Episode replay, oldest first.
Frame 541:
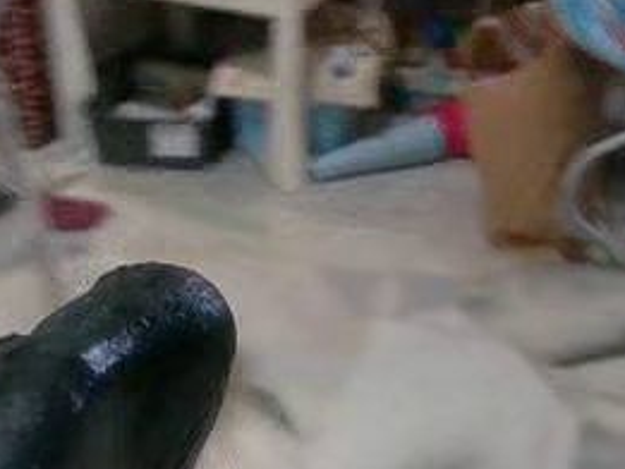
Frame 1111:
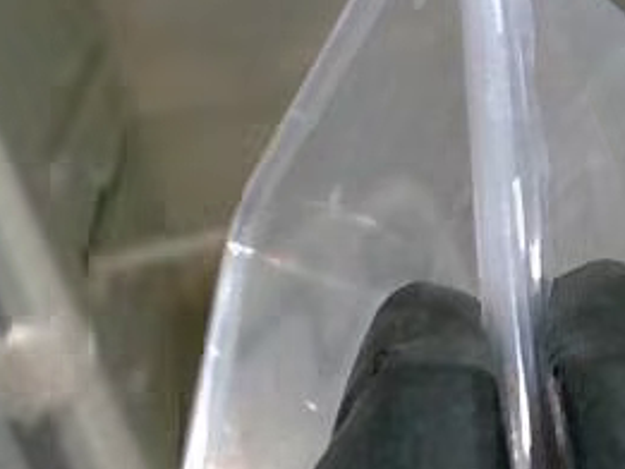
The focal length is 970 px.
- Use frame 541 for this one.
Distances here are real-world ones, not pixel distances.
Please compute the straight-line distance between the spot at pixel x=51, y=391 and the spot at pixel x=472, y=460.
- Close to 113.9cm.
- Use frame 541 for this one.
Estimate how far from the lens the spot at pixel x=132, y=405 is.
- 8.3cm from the camera.
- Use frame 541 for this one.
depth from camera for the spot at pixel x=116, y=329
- That's 8.5cm.
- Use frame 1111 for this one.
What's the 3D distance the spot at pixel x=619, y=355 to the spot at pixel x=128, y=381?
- My estimate is 41.9cm.
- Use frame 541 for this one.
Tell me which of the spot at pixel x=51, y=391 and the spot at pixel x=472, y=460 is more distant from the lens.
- Probably the spot at pixel x=472, y=460.
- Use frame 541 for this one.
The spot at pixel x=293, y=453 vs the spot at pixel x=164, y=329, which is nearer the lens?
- It's the spot at pixel x=164, y=329.
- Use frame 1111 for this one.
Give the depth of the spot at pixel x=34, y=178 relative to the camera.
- I'd estimate 42.3cm.
